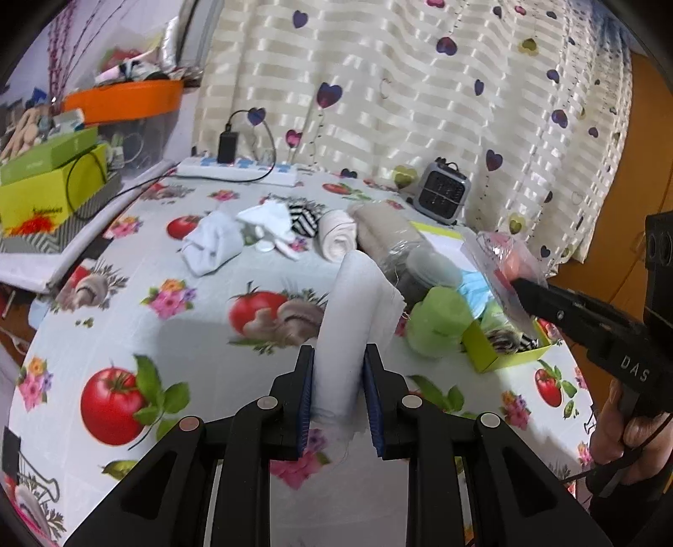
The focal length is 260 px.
Euclidean distance the rolled white cloth at x=353, y=311 to the power strip at x=236, y=170	46.2 cm
Euclidean distance the spot at x=420, y=413 to the green tub at x=437, y=324	16.0 cm
Euclidean distance the striped sock at x=304, y=219 to the small heater at x=442, y=197	38.2 cm
Euclidean distance the spot at x=491, y=327 to the rolled towel at x=336, y=235	21.8 cm
Euclidean distance the spot at x=214, y=213 to the spot at x=262, y=307	12.0 cm
Euclidean distance the spot at x=429, y=227 to the spot at x=245, y=394	40.6 cm
depth to the green tub at x=437, y=324	21.7 cm
viewer distance to the small heater at x=442, y=197	55.7 cm
